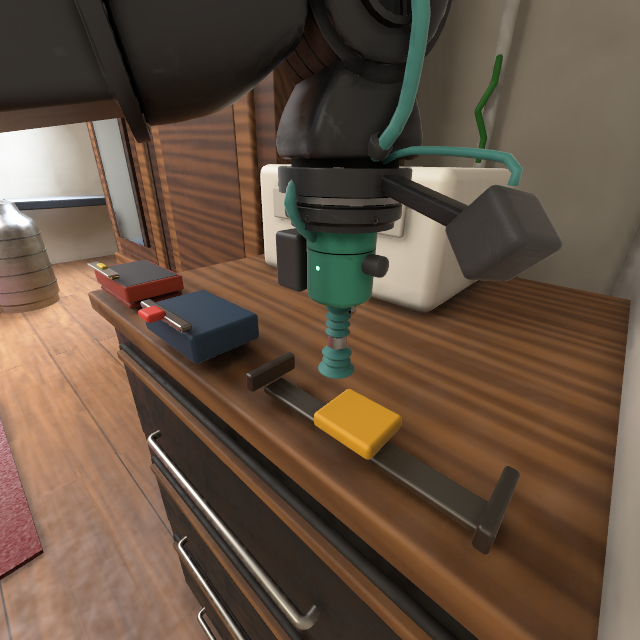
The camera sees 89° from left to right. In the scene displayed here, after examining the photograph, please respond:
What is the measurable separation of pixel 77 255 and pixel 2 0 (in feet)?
17.16

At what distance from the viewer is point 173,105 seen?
12.0 cm

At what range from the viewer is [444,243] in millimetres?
483

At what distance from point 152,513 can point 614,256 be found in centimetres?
221.3

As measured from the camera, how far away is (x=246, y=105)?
86.8cm

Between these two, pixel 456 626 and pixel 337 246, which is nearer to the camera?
pixel 337 246

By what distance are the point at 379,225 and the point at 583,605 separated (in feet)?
0.78

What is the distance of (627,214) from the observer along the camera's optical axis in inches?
55.39

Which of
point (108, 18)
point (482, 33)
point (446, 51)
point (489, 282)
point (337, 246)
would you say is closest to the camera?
point (108, 18)

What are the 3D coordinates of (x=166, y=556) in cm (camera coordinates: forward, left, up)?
(107.6, 50.6, -78.0)

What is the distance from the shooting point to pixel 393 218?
0.532ft

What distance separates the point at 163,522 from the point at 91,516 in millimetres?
271

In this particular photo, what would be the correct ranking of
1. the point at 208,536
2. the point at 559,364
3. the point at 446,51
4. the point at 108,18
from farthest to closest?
1. the point at 446,51
2. the point at 208,536
3. the point at 559,364
4. the point at 108,18

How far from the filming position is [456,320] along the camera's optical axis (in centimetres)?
51.9

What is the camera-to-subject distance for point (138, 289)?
0.52 meters

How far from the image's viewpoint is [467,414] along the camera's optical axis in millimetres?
322

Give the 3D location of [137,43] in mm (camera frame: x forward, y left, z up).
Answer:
(99, 55, 84)

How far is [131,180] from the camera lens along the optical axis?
1.46 meters

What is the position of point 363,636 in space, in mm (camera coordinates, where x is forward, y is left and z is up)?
(306, -41, -297)

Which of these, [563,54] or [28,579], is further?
[563,54]

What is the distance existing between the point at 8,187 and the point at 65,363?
2927 mm

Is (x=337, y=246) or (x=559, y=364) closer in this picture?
(x=337, y=246)

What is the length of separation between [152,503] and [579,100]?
240.4cm
